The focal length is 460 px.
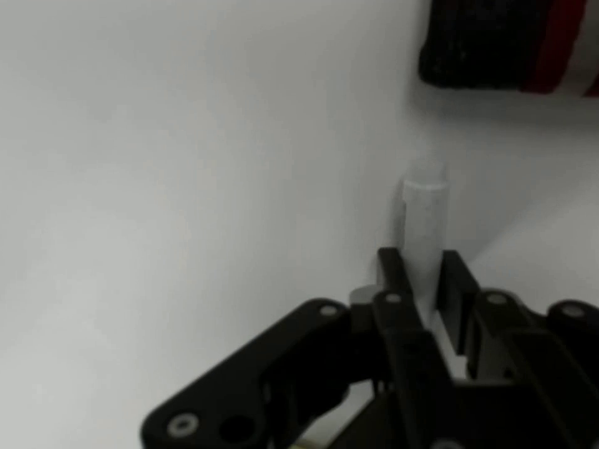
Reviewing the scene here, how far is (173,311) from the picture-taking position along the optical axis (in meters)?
0.198

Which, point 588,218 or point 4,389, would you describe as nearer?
point 588,218

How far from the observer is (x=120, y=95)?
16.1 cm

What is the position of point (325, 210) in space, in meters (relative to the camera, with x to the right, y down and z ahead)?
(0.010, -0.005, 0.174)

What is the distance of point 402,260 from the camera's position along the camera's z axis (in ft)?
0.516

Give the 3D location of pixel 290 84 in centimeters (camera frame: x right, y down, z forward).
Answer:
(-0.3, -4.7, 15.5)

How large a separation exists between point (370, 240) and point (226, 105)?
0.073 meters

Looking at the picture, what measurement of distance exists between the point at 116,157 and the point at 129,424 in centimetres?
13.5

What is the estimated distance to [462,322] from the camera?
13.3cm

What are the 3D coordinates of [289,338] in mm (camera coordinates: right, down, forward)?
(-2, 27, 109)

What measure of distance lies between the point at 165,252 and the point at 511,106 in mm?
140

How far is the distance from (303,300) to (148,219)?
0.069m

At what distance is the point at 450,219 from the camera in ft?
0.567

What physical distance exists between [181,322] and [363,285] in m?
0.079

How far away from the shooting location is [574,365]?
0.290 feet

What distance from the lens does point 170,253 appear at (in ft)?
0.611

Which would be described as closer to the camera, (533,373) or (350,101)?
(533,373)

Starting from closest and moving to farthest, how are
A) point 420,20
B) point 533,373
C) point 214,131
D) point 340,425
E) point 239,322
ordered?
point 533,373
point 420,20
point 214,131
point 239,322
point 340,425

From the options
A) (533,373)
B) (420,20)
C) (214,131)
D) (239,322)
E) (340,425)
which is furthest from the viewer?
(340,425)

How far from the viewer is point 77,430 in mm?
232

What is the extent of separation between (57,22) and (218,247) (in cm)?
9.1

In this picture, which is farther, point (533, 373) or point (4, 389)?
point (4, 389)

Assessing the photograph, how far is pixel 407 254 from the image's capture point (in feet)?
0.521
